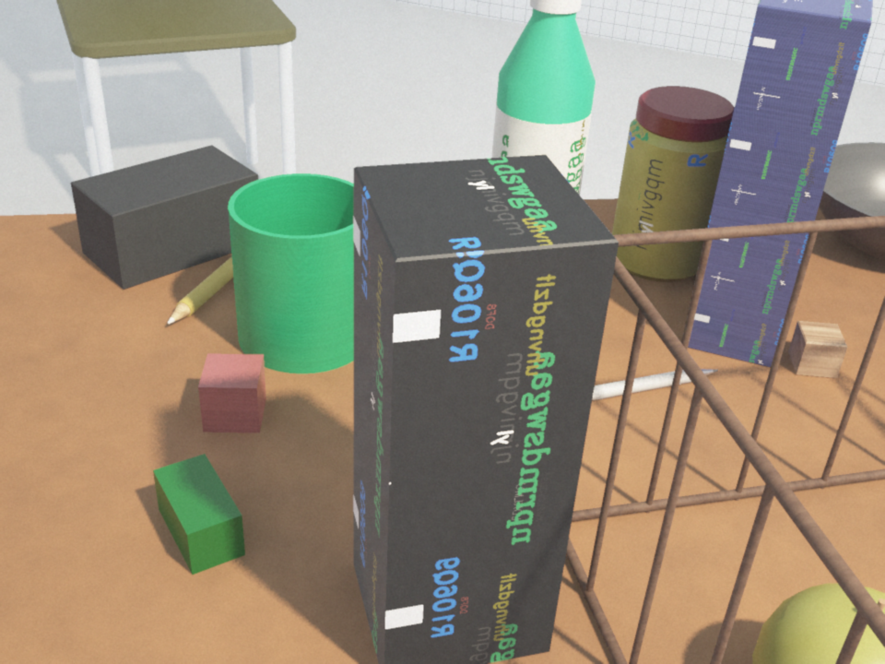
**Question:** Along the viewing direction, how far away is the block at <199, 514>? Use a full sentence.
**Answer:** From the lens, the block at <199, 514> is about 436 mm away.

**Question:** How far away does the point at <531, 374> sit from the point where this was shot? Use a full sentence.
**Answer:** The camera is separated from the point at <531, 374> by 327 mm.

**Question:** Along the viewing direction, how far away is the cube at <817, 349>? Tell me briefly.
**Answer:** The cube at <817, 349> is at a depth of 578 mm.

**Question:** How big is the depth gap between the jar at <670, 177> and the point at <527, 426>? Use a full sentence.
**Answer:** The depth gap between the point at <527, 426> and the farther jar at <670, 177> is 284 mm.

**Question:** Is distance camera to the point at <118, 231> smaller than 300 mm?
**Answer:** nope

